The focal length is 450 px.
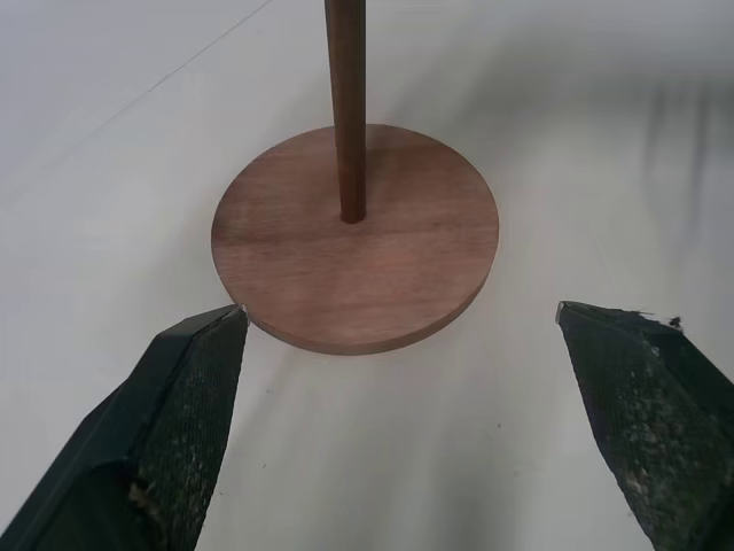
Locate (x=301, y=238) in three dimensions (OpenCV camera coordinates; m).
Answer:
(-0.028, -0.016, 0.191)

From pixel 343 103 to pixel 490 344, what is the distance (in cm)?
10.8

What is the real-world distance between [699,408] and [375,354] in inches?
5.01

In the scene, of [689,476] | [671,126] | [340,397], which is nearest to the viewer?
[689,476]

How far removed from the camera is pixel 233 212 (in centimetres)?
20.3

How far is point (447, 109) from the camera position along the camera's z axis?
0.26 m

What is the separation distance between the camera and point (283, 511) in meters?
0.15

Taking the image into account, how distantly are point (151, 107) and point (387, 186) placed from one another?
0.563 ft

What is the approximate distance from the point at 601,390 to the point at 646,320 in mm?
16

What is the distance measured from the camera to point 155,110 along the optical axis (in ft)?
0.90

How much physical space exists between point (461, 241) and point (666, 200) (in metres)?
0.11

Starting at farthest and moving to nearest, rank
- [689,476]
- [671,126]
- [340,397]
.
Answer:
1. [671,126]
2. [340,397]
3. [689,476]

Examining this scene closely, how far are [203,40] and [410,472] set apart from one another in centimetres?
31.5

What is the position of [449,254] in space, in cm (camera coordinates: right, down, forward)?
(3.3, -0.9, 18.4)

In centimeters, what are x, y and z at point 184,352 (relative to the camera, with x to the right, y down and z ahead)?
(-2.9, 1.2, 7.1)

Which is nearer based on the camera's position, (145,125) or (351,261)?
(351,261)

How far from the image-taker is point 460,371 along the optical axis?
17.7 centimetres

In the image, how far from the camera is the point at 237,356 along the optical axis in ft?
0.32

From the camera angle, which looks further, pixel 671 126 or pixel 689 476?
pixel 671 126

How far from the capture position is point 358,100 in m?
0.14

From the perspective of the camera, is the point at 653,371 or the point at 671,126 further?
the point at 671,126

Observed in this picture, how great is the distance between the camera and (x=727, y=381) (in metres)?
0.07

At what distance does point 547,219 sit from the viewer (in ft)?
0.71
